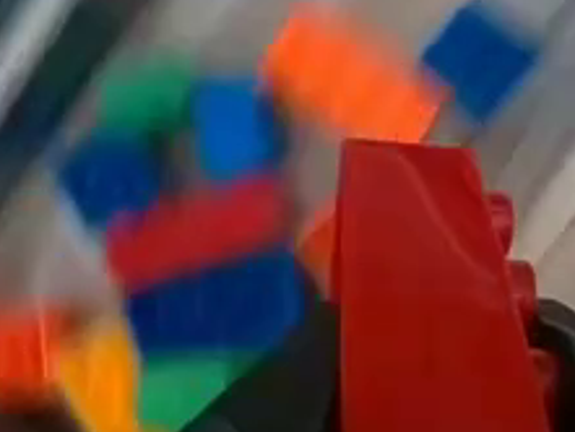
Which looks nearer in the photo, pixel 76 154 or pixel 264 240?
pixel 264 240

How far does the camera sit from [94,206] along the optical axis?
0.331m

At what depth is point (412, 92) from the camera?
0.984ft

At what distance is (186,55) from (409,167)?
24.4 centimetres

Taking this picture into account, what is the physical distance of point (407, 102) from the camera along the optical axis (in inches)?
11.82

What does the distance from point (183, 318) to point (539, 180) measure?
0.476 feet

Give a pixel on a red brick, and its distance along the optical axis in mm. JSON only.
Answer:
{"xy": [420, 360], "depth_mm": 83}

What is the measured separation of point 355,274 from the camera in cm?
9.5

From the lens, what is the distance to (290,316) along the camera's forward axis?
314mm

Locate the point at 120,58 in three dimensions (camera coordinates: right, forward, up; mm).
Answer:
(-68, 353, 65)

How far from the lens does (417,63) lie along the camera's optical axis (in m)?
0.298

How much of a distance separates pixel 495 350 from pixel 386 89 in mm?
228

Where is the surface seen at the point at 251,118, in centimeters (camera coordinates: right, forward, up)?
(-1.3, 31.1, 3.6)

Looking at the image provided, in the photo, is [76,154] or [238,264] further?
[76,154]

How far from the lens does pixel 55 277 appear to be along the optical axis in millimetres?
368

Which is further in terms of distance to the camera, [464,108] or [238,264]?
[238,264]

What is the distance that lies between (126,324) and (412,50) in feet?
0.506

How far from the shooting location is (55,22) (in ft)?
1.144
